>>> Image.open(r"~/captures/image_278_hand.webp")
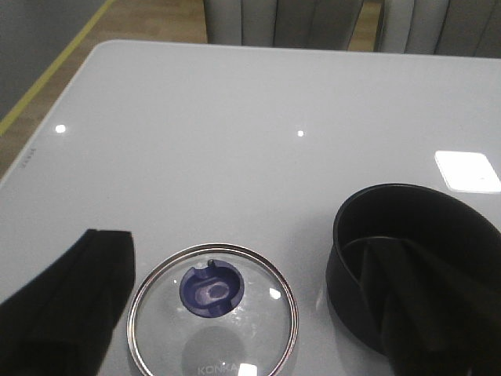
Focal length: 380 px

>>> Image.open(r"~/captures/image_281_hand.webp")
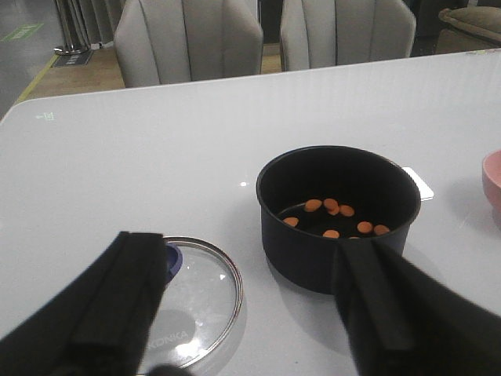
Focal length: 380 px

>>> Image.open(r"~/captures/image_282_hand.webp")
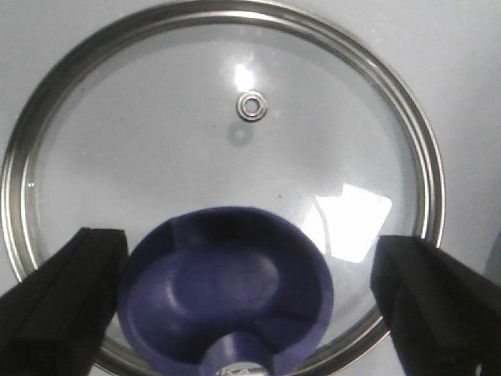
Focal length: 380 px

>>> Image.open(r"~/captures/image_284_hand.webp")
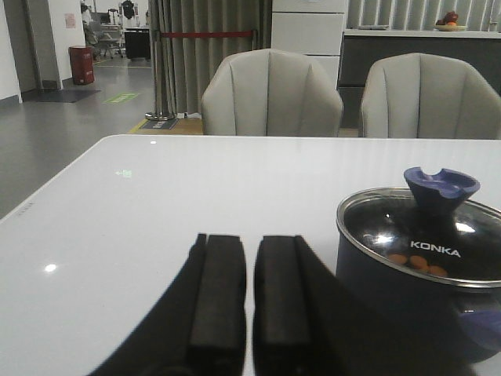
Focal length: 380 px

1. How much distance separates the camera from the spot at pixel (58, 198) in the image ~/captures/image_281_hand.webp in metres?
About 0.550 m
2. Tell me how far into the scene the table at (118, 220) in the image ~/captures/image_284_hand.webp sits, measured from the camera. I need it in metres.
About 0.536 m
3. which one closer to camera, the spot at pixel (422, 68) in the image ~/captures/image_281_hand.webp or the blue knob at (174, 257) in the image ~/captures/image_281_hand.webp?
The blue knob at (174, 257) in the image ~/captures/image_281_hand.webp
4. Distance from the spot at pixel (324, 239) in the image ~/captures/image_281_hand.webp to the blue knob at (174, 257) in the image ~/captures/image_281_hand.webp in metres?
About 0.146 m
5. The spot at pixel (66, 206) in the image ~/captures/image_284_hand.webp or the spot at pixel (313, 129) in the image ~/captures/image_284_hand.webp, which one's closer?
The spot at pixel (66, 206) in the image ~/captures/image_284_hand.webp
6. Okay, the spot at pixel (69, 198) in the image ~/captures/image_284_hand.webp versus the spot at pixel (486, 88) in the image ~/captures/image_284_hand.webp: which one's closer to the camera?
The spot at pixel (69, 198) in the image ~/captures/image_284_hand.webp
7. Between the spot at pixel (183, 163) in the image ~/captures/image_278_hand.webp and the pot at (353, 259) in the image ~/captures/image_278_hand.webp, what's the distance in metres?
About 0.270 m
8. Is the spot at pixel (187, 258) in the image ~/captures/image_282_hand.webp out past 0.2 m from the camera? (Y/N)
N
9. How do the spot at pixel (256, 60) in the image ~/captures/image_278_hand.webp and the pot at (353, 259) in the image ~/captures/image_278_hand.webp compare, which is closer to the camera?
The pot at (353, 259) in the image ~/captures/image_278_hand.webp
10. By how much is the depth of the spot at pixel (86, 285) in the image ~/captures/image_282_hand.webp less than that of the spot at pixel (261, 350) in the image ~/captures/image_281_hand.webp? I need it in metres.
0.278 m
